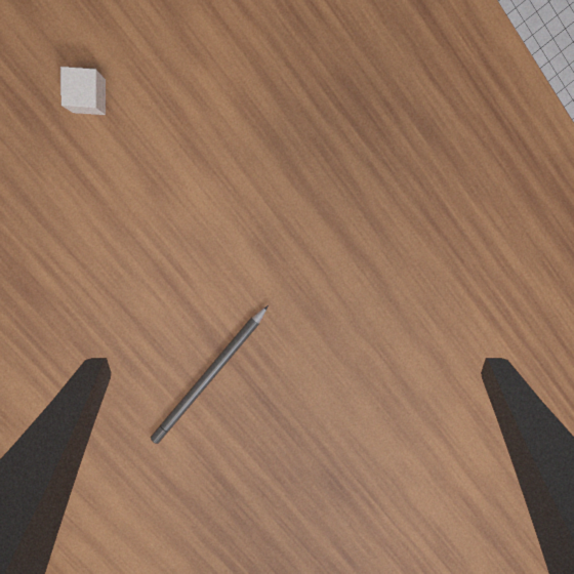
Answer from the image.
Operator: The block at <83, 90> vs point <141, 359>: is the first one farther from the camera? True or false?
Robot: false
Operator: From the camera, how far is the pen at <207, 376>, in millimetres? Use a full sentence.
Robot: The pen at <207, 376> appears at a camera distance of 398 millimetres.
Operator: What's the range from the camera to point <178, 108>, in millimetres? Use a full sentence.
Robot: Measured from the camera, point <178, 108> is 375 millimetres away.
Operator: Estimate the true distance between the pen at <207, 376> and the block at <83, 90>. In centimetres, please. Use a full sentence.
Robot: The pen at <207, 376> and the block at <83, 90> sit about 22.3 centimetres from each other.
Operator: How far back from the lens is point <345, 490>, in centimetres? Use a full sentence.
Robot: Point <345, 490> lies at roughly 43.4 centimetres from the camera.
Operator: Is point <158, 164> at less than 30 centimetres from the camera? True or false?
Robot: false
